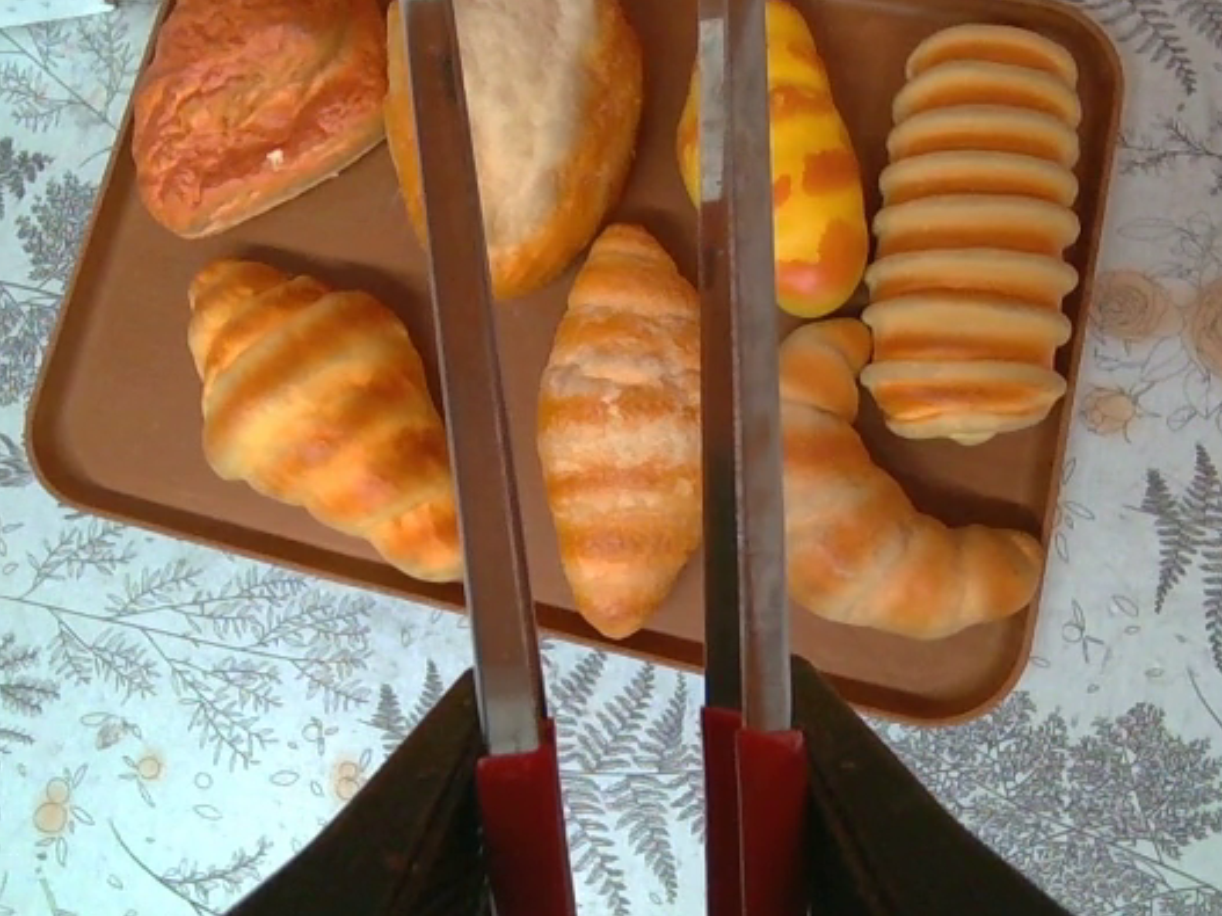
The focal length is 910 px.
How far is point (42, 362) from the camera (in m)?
0.352
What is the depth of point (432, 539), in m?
0.309
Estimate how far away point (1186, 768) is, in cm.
30.0
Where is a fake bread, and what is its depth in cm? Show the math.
Pixel: (615, 427)
Opposite edges: (620, 226), (620, 638)
Size in pixels = 638 − 226 = 412 px
Physical size ≈ 14.2 cm
Depth = focal length × physical size / size in pixels = 910 × 14.2 / 412 = 31.4 cm
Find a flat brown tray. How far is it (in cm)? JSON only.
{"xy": [103, 416], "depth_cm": 35.5}
